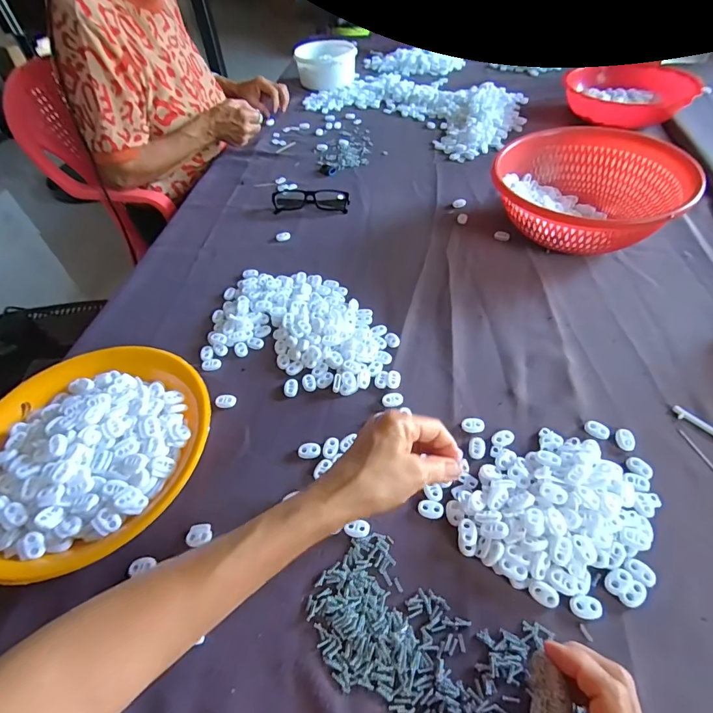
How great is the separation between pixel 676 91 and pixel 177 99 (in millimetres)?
1021

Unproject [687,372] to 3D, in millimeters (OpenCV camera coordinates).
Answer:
(369, 18, 462)

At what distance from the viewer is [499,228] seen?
66.3cm

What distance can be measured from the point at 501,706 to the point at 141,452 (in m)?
0.358

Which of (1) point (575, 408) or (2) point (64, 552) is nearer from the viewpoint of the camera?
(2) point (64, 552)

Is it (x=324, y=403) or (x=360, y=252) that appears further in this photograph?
(x=360, y=252)

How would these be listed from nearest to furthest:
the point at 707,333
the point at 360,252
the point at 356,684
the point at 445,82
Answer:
the point at 356,684
the point at 707,333
the point at 360,252
the point at 445,82

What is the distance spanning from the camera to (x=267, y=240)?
687 mm

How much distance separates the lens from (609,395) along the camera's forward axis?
452 millimetres

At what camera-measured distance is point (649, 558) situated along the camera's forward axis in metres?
0.343

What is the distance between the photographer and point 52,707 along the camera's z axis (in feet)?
0.700

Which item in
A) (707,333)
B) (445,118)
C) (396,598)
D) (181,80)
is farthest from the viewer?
(445,118)

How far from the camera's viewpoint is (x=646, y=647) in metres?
0.307

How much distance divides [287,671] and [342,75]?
1298 mm

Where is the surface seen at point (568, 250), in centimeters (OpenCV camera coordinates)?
(29.8, -14.8, 58.0)

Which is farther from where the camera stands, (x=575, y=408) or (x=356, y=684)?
(x=575, y=408)

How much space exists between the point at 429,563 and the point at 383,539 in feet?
0.141

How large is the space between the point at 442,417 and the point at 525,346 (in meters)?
0.150

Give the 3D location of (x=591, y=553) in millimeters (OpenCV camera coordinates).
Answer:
(190, 160, 335)

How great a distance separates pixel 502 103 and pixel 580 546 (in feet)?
3.264

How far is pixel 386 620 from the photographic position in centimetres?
32.3

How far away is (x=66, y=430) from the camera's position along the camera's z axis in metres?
0.402

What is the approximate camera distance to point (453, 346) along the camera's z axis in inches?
19.80
